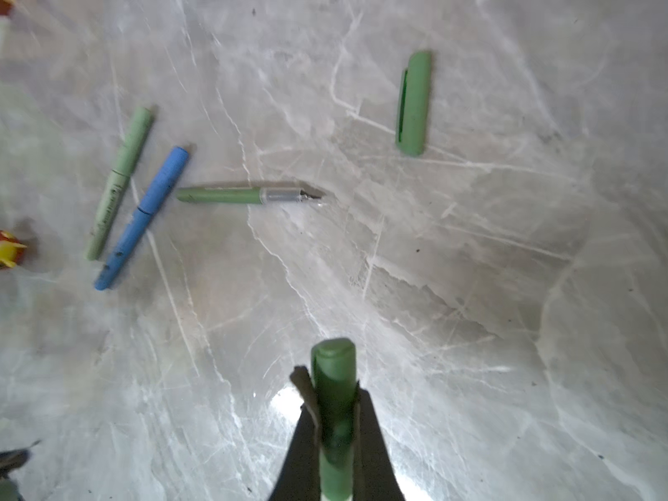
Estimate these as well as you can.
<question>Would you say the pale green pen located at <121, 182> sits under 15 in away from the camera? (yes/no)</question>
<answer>Yes.</answer>
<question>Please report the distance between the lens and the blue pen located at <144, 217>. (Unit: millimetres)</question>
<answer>233 mm, roughly.</answer>
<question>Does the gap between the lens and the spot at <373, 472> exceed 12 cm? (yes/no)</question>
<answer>No.</answer>
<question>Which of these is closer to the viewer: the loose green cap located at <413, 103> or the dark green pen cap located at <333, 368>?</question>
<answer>I'd say the dark green pen cap.</answer>
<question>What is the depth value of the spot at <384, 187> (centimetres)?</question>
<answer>Close to 18.0 cm.</answer>
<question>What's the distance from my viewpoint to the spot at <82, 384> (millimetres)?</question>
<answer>Close to 249 mm.</answer>
